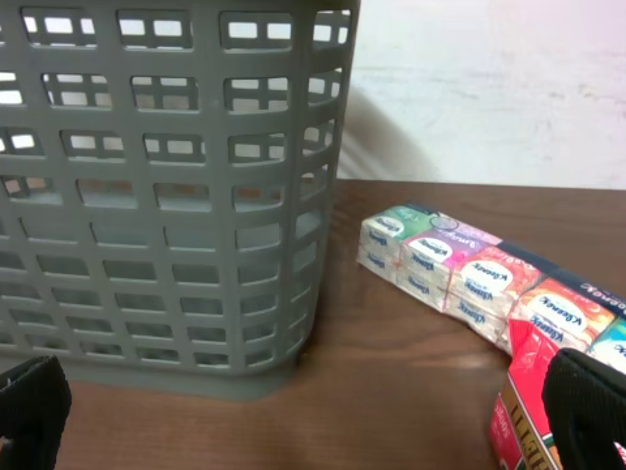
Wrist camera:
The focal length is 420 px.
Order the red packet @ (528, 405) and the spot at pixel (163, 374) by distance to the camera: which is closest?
red packet @ (528, 405)
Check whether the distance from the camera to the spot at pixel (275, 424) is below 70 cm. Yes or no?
yes
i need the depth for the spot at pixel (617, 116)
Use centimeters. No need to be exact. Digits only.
55
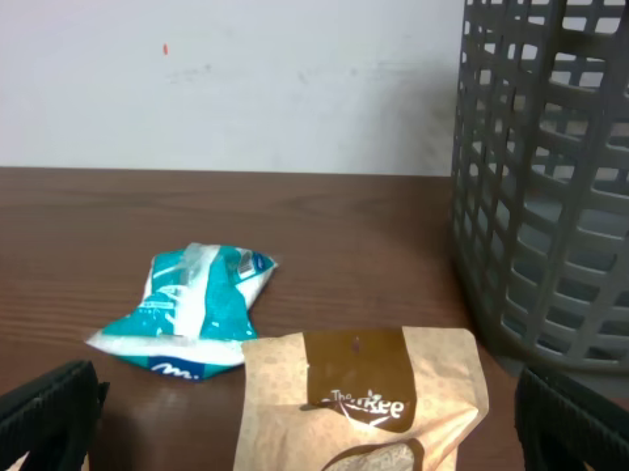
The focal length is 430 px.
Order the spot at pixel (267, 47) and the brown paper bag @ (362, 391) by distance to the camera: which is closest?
brown paper bag @ (362, 391)
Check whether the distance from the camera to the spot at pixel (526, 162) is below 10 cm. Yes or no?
no
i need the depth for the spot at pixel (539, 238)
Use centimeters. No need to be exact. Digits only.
26
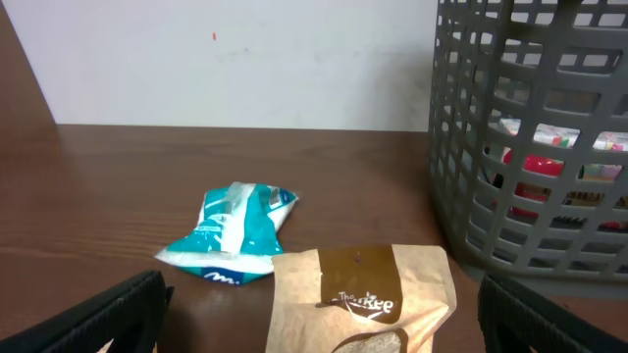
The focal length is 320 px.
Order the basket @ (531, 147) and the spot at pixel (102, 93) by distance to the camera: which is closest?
basket @ (531, 147)
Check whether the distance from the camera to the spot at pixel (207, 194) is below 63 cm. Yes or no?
yes
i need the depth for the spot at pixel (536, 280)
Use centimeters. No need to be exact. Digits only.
28
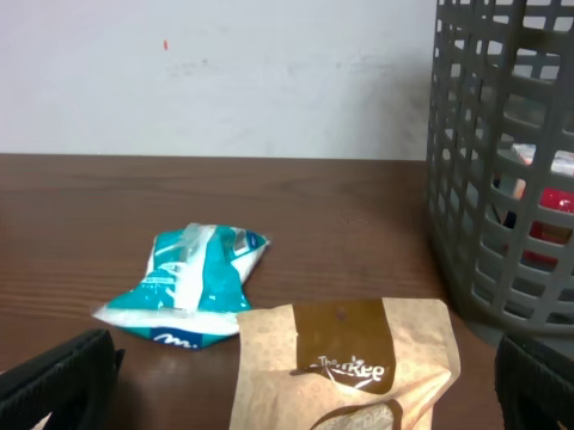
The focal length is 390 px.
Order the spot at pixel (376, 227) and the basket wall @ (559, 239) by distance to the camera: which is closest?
basket wall @ (559, 239)
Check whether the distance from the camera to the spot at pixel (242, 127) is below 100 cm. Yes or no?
yes
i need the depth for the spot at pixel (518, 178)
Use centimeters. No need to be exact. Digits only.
24
